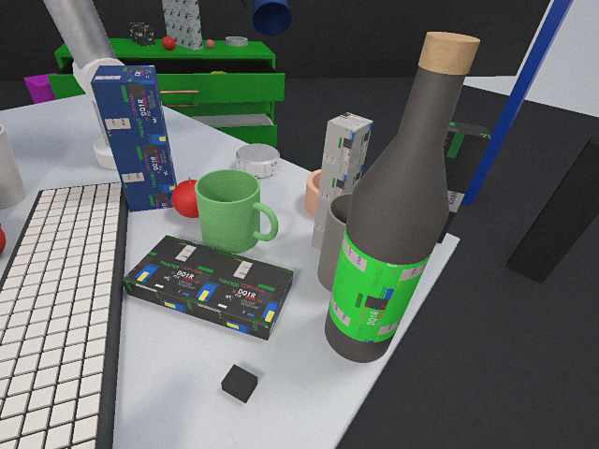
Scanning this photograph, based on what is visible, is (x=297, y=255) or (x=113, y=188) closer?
(x=297, y=255)

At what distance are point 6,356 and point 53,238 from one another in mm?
175

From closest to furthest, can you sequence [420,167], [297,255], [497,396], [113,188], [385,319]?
[420,167] → [385,319] → [297,255] → [113,188] → [497,396]

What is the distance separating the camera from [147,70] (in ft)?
1.464

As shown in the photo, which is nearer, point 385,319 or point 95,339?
point 385,319

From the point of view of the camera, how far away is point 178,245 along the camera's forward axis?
16.84 inches

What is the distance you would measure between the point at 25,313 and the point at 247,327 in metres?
0.234

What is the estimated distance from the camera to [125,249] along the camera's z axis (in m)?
0.451

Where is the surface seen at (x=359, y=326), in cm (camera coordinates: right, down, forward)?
(5.8, 9.8, 31.2)

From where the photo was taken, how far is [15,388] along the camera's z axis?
28.8 centimetres

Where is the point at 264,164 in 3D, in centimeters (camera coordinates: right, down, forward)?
(-6.5, -11.1, 60.4)

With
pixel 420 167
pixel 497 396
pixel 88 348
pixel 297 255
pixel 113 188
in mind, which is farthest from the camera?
pixel 497 396

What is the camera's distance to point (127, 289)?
15.21 inches

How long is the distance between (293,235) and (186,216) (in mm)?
165

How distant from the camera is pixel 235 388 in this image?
0.305 metres

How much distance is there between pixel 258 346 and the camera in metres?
0.355

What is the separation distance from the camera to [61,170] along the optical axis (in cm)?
59.4

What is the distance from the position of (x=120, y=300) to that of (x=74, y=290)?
55 millimetres

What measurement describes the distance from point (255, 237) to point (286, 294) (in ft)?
0.326

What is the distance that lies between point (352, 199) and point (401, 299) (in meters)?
0.101

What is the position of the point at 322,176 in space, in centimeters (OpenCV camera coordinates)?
(2.9, -6.0, 41.0)

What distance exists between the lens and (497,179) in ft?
7.206
